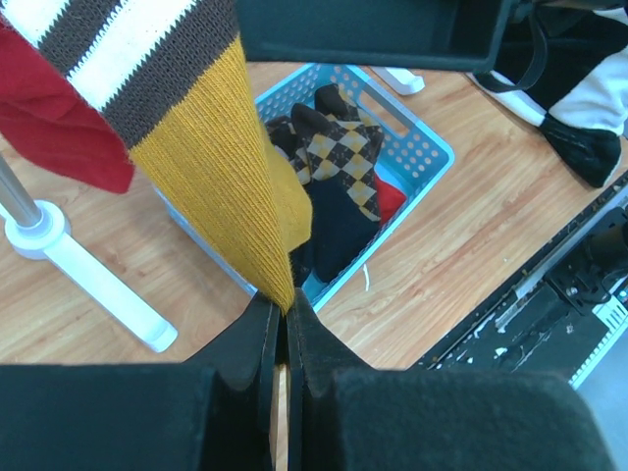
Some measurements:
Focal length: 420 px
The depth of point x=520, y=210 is 624 mm.
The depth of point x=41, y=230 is 401 mm.
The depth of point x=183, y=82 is 92 mm.
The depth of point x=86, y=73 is 90 mm.
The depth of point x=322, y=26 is 113 mm.
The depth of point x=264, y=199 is 107 mm.
